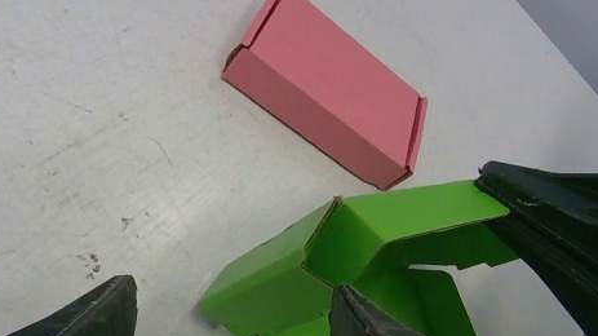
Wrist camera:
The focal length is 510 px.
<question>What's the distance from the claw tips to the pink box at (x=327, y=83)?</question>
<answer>19.5 cm</answer>
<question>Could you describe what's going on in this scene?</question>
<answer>A dark gripper is holding the raised flap of an open green box on a pale, scuffed surface. A closed pinkish-red box lies nearby. More dark gripper parts show along the bottom edge of the picture.</answer>
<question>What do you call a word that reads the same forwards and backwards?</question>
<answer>A palindrome</answer>
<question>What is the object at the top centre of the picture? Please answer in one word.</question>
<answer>Box</answer>
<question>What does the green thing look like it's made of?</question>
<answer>It looks like it's made of thin cardboard.</answer>
